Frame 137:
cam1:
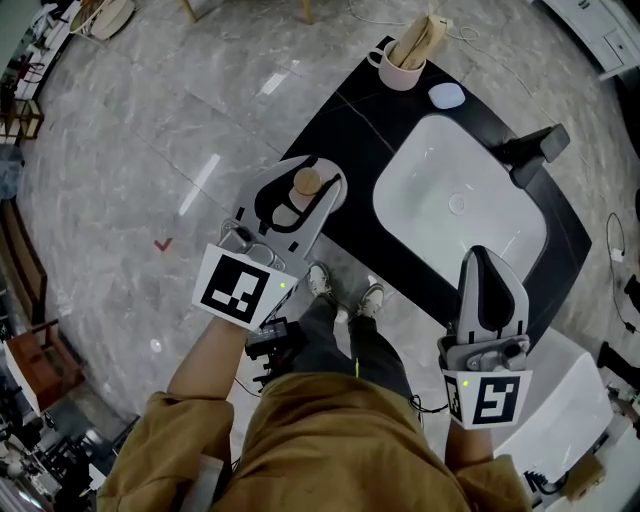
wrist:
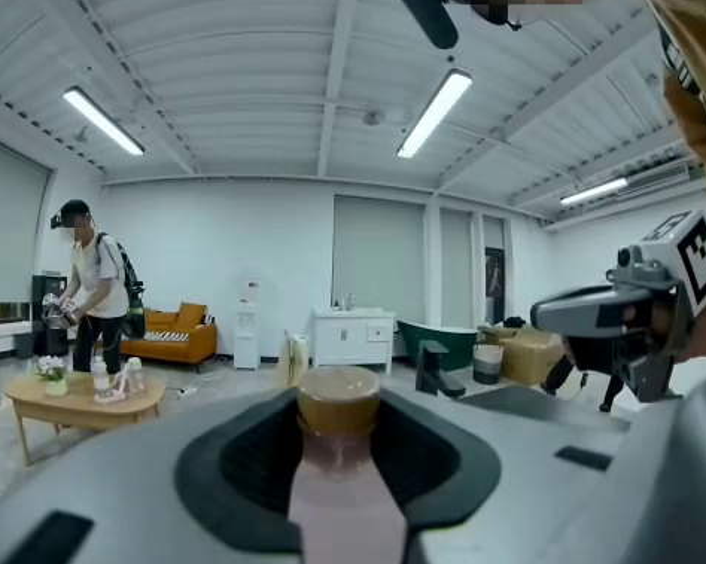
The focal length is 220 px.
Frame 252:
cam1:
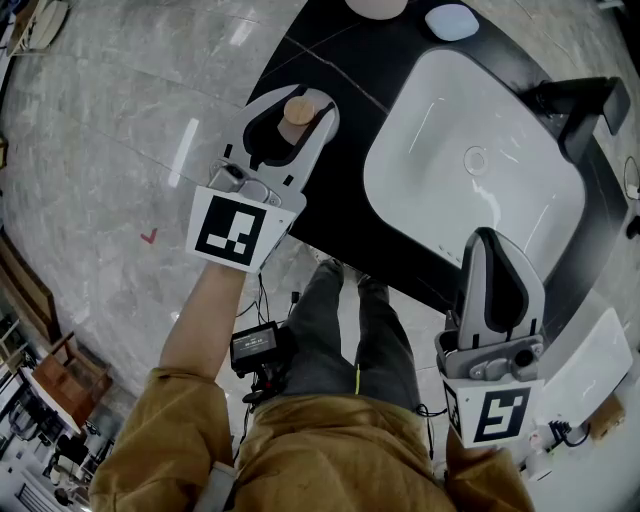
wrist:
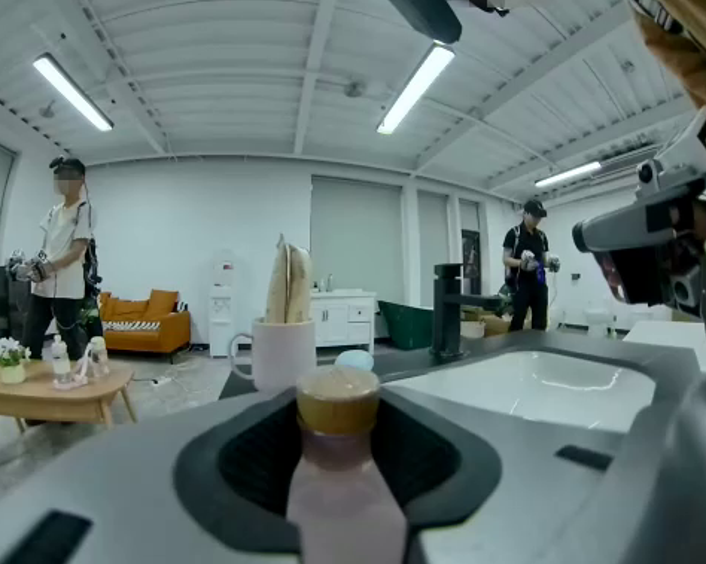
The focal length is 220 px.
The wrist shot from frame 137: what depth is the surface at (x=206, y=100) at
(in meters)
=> The distance from the camera to the surface at (x=206, y=100) comes out to 1.52m.
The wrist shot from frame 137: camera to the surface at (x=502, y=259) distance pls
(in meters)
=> The distance from the camera to the surface at (x=502, y=259) comes out to 4.06m.
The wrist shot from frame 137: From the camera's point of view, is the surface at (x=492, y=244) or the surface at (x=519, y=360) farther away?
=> Of the pair the surface at (x=519, y=360) and the surface at (x=492, y=244), the one farther out is the surface at (x=492, y=244).
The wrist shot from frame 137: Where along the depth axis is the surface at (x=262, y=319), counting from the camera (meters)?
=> The range from the camera to the surface at (x=262, y=319) is 2.86m.
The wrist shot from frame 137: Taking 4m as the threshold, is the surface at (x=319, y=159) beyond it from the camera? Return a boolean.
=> False
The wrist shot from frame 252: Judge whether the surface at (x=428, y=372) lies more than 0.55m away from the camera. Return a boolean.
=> False
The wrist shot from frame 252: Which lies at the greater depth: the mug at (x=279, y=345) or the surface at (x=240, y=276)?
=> Between the surface at (x=240, y=276) and the mug at (x=279, y=345), the one that lies farther from the camera is the surface at (x=240, y=276).
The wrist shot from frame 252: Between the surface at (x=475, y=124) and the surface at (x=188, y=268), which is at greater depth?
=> From the camera's viewpoint, the farther of the surface at (x=475, y=124) and the surface at (x=188, y=268) is the surface at (x=188, y=268).
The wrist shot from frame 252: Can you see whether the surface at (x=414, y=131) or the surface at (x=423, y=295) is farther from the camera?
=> For the surface at (x=414, y=131) versus the surface at (x=423, y=295), the deeper object is the surface at (x=423, y=295).
